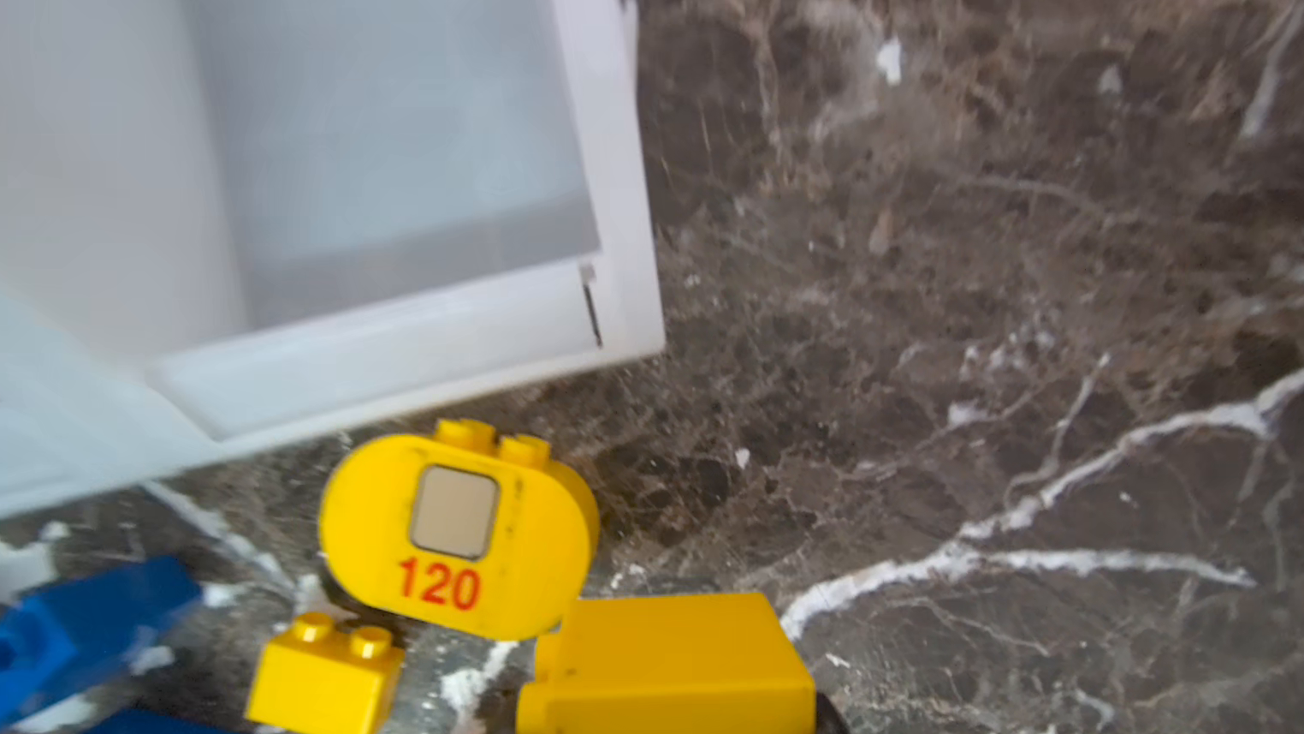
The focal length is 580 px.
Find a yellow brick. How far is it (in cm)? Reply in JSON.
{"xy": [325, 681], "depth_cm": 15.1}
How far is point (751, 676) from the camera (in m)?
0.09
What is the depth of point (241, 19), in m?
0.16
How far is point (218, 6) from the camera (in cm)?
16.0
